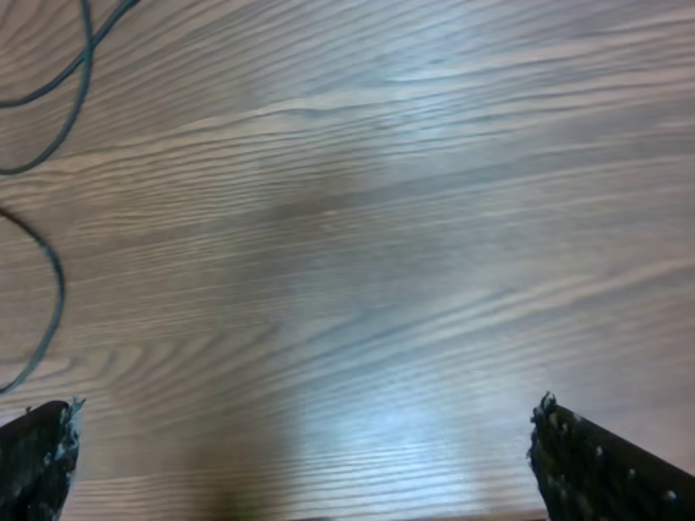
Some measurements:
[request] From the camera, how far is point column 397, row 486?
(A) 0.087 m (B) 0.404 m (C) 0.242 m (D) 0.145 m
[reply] (B)
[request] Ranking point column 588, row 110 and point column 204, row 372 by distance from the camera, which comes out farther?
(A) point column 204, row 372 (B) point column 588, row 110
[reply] (A)
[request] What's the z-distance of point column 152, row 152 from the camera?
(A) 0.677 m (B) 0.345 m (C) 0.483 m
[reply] (B)
